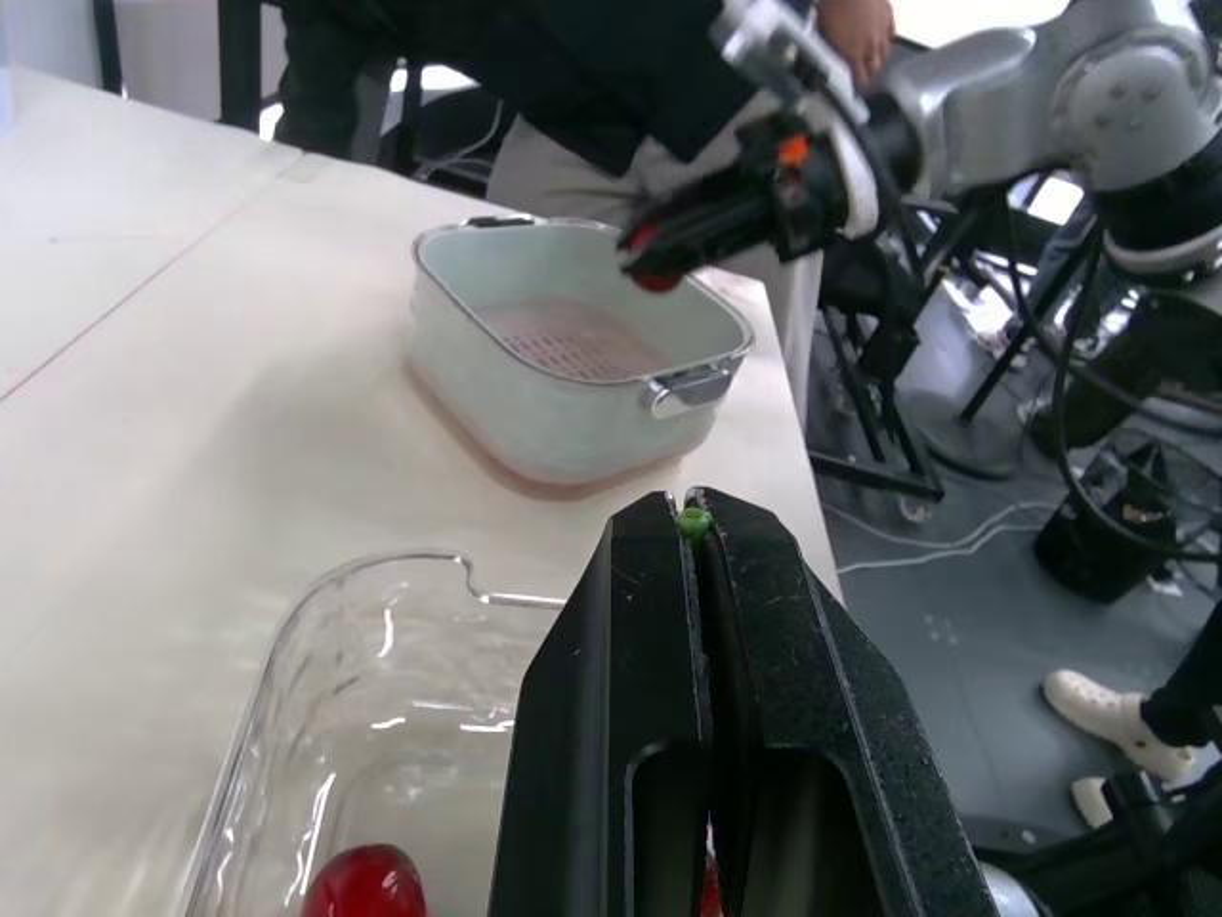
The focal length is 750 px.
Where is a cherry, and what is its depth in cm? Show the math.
Pixel: (367, 879)
Opposite edges: (314, 880), (419, 880)
Size in the image = 419 - 314 = 105 px
Physical size ≈ 2.7 cm
Depth = focal length × physical size / size in the image = 750 × 2.7 / 105 = 19.3 cm
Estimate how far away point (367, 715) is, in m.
0.25
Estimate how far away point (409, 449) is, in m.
0.36
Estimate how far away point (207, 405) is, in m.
0.35
